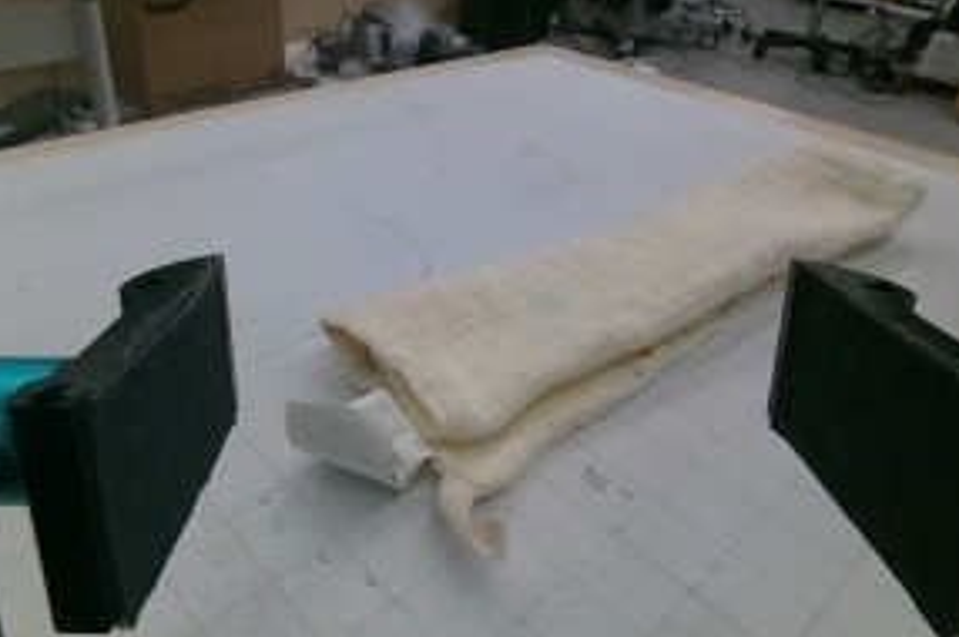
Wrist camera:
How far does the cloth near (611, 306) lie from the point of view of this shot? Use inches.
The cloth near (611, 306) sits about 10.1 in away.
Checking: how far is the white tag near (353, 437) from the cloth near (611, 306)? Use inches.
That's roughly 4.3 in.
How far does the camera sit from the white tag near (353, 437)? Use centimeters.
About 19.6 cm.
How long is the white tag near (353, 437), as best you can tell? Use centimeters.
My estimate is 4.1 cm.
